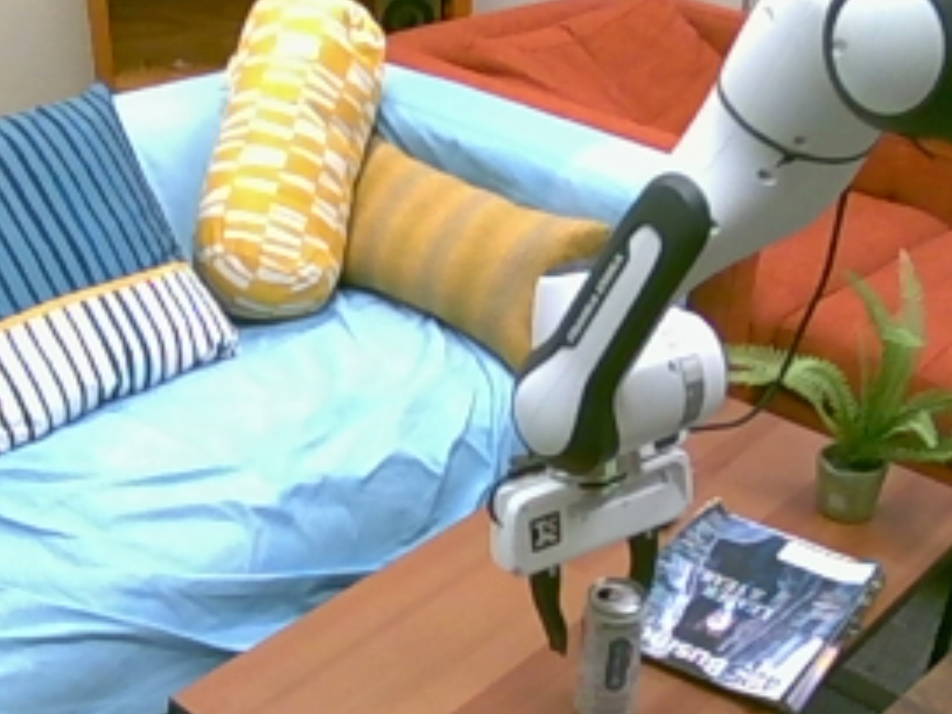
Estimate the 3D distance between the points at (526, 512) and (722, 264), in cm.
31.3
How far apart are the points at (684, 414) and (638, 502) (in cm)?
17.8
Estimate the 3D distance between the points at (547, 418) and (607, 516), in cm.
21.5
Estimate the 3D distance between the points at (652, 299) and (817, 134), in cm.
14.8
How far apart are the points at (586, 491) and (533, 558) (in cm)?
7.2
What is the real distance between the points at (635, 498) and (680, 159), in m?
0.377
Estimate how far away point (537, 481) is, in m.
1.178
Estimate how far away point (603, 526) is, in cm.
121.5
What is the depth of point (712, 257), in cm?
91.3
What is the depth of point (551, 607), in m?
1.229
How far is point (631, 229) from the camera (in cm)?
93.0
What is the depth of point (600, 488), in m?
1.184
